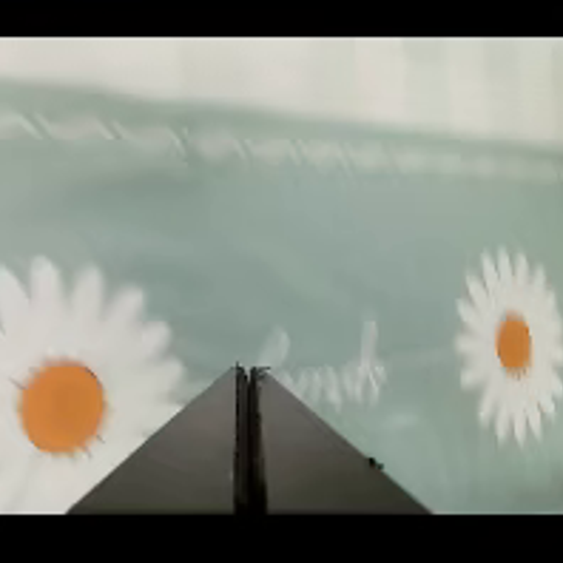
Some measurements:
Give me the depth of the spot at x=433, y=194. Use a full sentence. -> The z-distance from the camera to the spot at x=433, y=194 is 43.4 cm.
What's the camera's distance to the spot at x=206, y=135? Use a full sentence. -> Looking through the camera, the spot at x=206, y=135 is about 34.0 cm away.
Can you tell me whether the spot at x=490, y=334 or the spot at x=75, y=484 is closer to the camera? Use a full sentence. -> Of the spot at x=490, y=334 and the spot at x=75, y=484, the lower depth value goes to the spot at x=75, y=484.
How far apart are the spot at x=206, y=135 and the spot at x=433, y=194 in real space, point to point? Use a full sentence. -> The distance from the spot at x=206, y=135 to the spot at x=433, y=194 is 16.4 cm.
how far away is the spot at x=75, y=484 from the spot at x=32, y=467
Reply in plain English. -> Straight-line distance, the spot at x=32, y=467 to the spot at x=75, y=484: 2.1 cm.
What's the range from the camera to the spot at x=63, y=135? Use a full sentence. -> The picture puts the spot at x=63, y=135 at a depth of 29.7 cm.
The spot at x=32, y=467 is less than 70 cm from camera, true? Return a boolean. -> True
